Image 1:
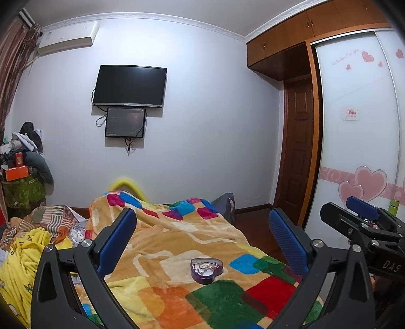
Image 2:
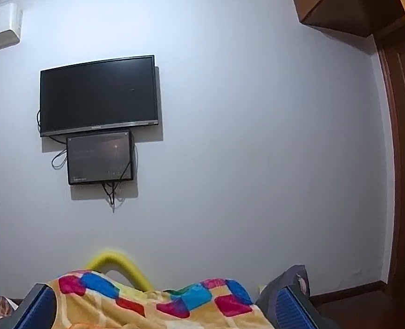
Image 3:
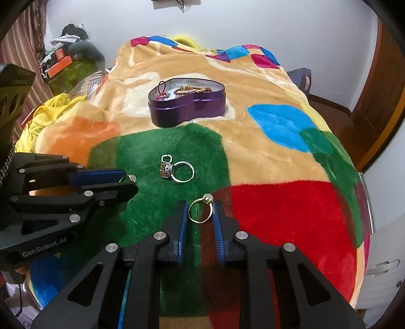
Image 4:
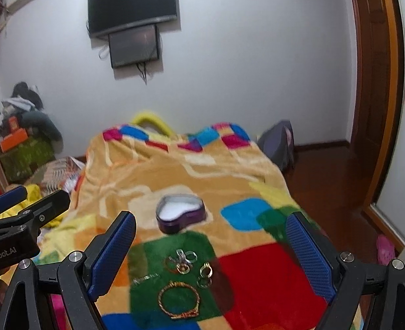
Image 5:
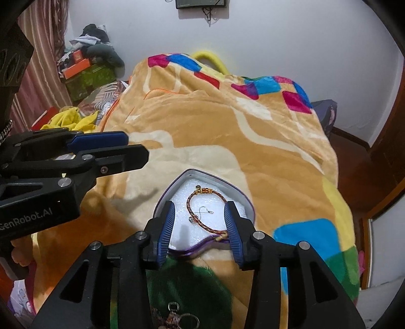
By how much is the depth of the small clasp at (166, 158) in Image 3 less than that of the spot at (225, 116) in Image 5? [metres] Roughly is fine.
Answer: 0.1 metres
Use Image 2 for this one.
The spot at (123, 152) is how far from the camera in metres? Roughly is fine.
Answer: 1.6 metres
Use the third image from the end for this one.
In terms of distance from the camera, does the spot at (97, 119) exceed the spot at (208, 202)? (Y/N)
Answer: Y
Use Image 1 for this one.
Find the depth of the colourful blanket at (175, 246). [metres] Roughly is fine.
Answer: 0.5 metres
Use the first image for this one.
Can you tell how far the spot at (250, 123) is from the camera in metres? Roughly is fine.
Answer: 2.0 metres
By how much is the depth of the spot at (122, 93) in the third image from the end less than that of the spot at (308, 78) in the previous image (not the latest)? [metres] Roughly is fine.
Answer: 1.3 metres
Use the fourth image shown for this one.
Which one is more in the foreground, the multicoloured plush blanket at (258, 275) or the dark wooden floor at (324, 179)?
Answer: The multicoloured plush blanket
